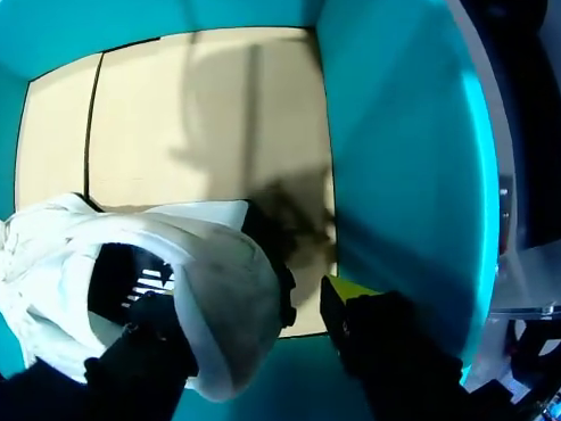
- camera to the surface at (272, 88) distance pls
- Approximately 17.3 centimetres
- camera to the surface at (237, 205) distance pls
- Approximately 16.2 centimetres
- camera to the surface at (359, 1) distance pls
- Approximately 8.9 centimetres
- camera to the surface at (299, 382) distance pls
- Approximately 12.6 centimetres
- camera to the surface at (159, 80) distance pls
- Approximately 16.4 centimetres
